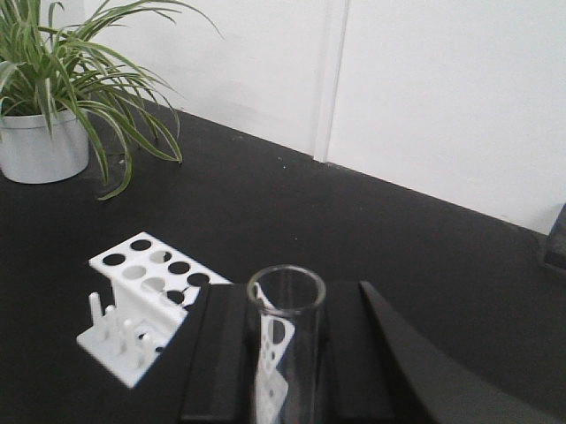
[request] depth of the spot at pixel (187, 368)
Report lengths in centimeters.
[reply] 8.2
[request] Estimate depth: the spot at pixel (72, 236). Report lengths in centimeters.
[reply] 62.9
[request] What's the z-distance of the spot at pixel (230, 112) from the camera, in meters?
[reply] 1.007
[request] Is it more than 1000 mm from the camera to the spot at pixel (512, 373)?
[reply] No
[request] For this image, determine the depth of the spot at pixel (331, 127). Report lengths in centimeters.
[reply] 87.5
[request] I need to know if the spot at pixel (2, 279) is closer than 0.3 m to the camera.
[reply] No
